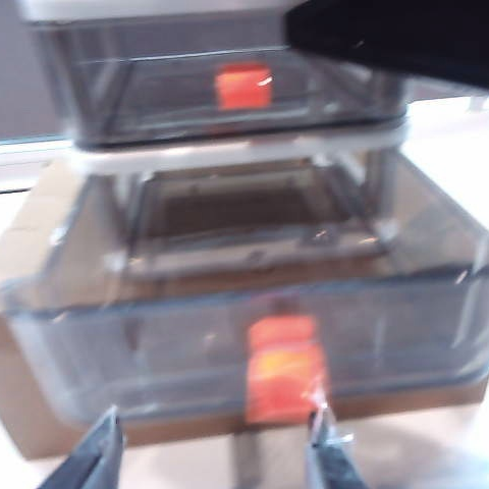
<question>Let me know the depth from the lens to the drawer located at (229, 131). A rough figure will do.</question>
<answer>Approximately 17 cm</answer>
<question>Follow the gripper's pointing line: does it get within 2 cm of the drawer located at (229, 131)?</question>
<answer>No</answer>
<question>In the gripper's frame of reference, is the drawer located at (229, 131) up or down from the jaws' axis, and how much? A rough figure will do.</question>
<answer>Up by 3 cm</answer>
